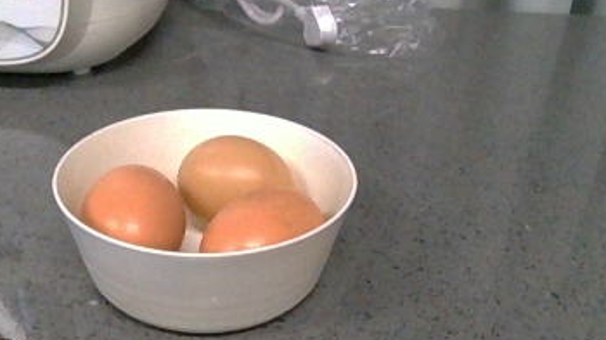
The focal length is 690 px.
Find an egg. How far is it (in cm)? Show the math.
Pixel: (130, 205)
Edges: (91, 188), (185, 220)
Apparent size = √((185 - 91)² + (220 - 188)²) = 99 px
True size ≈ 3.9 cm
Distance = focal length · true size / apparent size = 690 · 3.9 / 99 = 27.2 cm
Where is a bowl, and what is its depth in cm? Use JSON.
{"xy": [189, 292], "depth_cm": 23.7}
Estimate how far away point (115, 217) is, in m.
0.260
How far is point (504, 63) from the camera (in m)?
0.539
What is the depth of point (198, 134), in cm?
32.1
